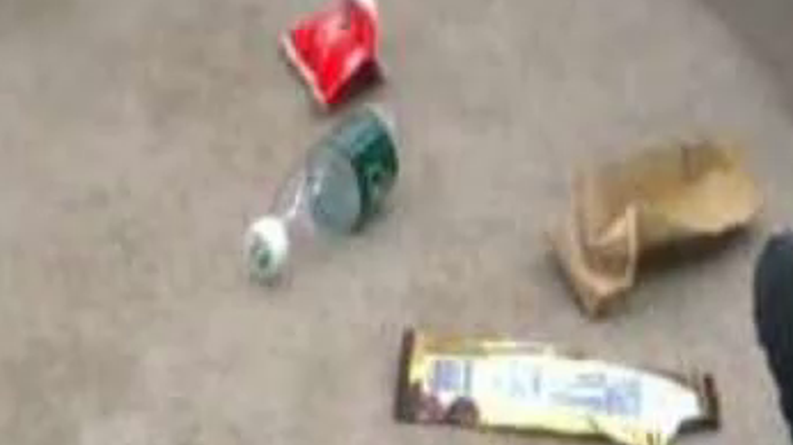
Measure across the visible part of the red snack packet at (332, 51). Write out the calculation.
Real size ≈ 9.9 cm
Edge pixels: (300, 78), (380, 13)
Size in pixels = √((380 - 300)² + (78 - 13)²) = 103 px
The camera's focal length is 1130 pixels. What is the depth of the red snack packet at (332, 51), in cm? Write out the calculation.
Depth = focal length × real size / size in pixels = 1130 × 9.9 / 103 = 108.6 cm
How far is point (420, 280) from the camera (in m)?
0.881
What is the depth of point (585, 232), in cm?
83.6
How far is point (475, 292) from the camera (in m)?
0.865
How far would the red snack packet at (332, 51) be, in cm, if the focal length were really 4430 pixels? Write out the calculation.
Depth = focal length × real size / size in pixels = 4430 × 9.9 / 103 = 425.8 cm
